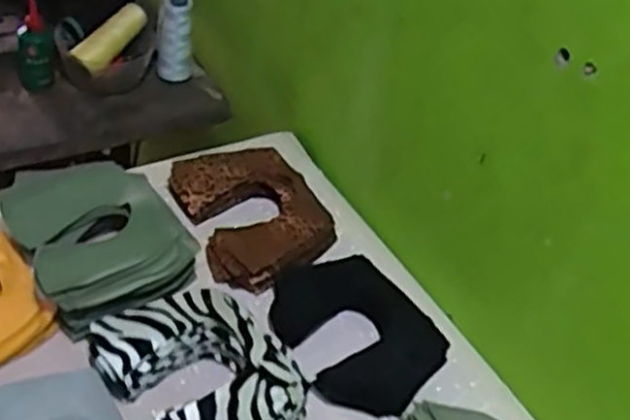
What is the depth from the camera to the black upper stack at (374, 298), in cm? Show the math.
Edge pixels: (283, 273), (411, 401)
True size parallel to the image plane ≈ 16.7 cm
Size in pixels = √((411 - 283)² + (401 - 273)²) = 181 px
Focal length ≈ 760 px
Depth = focal length · true size / size in pixels = 760 · 16.7 / 181 = 70.1 cm
